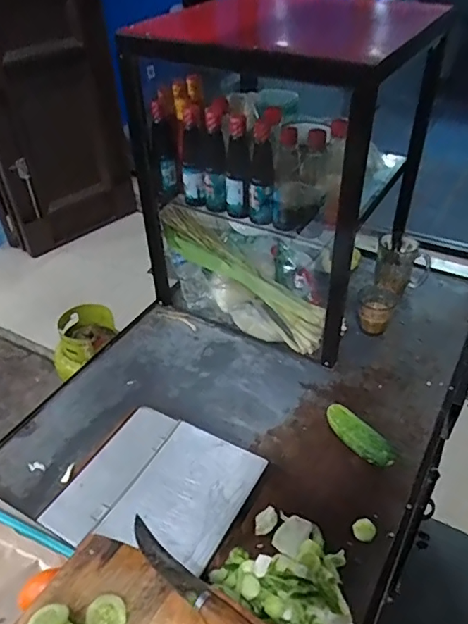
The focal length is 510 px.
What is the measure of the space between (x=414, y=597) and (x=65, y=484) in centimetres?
108.2

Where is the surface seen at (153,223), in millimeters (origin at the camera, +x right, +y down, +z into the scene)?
(-146, -160, 937)

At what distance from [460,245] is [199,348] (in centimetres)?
197.1

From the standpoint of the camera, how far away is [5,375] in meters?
2.168

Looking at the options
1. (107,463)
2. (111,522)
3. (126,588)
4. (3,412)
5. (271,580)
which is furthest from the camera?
(3,412)

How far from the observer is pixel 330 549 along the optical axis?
2.177 feet

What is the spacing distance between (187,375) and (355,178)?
1.452ft

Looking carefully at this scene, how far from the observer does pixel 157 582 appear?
1.595 ft

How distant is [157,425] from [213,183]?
0.393 metres

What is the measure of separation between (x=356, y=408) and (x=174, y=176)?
48.3 cm

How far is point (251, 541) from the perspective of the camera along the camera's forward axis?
680 mm

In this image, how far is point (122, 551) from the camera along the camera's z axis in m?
0.512

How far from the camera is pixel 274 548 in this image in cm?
64.6

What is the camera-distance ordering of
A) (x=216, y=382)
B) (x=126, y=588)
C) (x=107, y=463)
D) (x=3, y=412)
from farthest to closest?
(x=3, y=412)
(x=216, y=382)
(x=107, y=463)
(x=126, y=588)

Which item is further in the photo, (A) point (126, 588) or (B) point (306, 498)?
(B) point (306, 498)

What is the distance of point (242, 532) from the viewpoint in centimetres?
69.1

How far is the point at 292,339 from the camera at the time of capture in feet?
3.073

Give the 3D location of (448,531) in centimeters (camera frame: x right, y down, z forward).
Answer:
(64.1, 65.6, 150.3)

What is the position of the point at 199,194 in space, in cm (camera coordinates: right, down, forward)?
(-5.7, -19.2, 84.0)

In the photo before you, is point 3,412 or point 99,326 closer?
point 99,326

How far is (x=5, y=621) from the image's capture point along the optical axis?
0.588 metres

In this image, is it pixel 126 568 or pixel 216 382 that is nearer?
pixel 126 568

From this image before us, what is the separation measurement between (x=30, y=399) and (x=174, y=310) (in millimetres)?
1337
